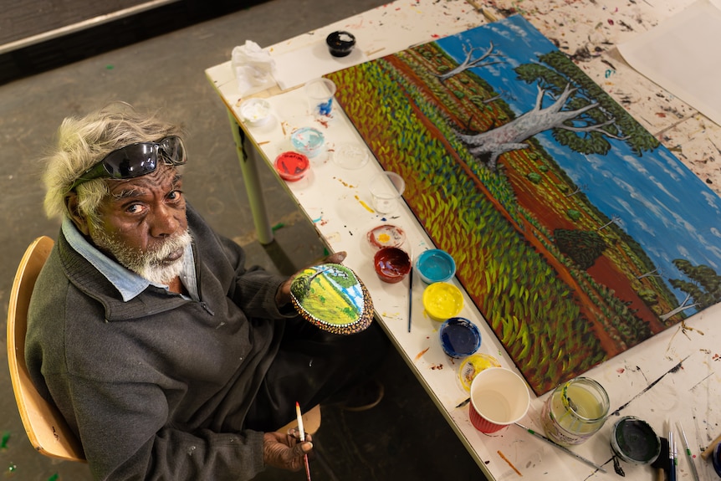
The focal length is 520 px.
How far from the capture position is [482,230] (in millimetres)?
1491

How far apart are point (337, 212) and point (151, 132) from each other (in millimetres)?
547

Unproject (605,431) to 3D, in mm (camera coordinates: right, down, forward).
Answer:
(563, 437, 1202)

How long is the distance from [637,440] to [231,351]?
103 centimetres

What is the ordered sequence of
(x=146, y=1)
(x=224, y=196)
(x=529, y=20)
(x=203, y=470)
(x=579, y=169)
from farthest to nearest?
1. (x=146, y=1)
2. (x=224, y=196)
3. (x=529, y=20)
4. (x=579, y=169)
5. (x=203, y=470)

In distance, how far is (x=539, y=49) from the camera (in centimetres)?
190

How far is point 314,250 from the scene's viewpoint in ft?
8.39

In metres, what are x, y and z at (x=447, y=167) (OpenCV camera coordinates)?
(0.27, -0.22, 1.61)

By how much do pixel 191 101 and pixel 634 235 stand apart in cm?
248

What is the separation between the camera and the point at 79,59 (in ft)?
10.5

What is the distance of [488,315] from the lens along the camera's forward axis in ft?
4.43

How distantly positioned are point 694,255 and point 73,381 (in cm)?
159

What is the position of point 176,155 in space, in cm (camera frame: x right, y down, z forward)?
(-43, -20, 123)

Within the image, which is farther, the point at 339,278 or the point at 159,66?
the point at 159,66

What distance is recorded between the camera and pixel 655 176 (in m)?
1.59

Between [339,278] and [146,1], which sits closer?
[339,278]

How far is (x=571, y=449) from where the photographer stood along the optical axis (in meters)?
1.18

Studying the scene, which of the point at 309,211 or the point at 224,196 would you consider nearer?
the point at 309,211

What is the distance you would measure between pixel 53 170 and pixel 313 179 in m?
0.68

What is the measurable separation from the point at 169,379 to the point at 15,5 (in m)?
3.05

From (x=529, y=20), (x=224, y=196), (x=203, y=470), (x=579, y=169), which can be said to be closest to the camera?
(x=203, y=470)

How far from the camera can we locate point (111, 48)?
128 inches

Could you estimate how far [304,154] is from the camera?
1.61 metres
